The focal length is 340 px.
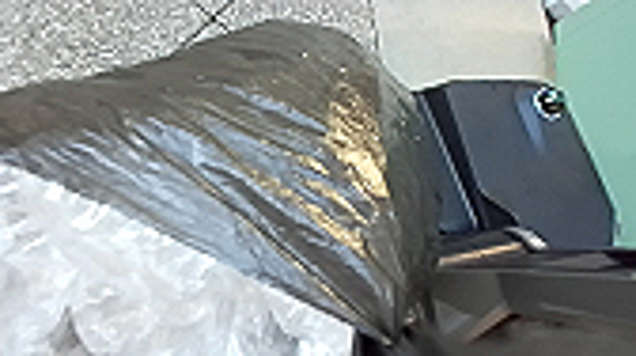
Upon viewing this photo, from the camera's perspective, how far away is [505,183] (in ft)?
1.736

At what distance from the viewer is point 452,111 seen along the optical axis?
0.560 metres

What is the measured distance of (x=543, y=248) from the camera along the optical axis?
391 mm

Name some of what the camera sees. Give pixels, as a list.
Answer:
- dark trash bag [236,172]

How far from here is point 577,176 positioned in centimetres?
56.7

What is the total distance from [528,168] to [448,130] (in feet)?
0.451

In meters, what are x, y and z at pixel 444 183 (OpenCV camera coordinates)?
(0.200, 0.009, 0.540)

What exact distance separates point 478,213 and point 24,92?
20.84 inches

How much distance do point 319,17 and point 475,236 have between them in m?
0.699

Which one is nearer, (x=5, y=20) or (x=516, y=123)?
(x=516, y=123)

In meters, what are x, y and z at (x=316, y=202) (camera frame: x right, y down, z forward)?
(-0.001, 0.009, 0.131)

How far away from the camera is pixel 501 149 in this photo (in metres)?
0.551

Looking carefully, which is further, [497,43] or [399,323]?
[497,43]

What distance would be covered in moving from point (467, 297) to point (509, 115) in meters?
0.406

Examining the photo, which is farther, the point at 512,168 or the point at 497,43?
the point at 497,43

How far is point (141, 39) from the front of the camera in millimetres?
774

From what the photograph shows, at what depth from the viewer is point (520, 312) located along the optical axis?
0.234 m

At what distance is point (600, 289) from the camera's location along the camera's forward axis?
19.0 centimetres
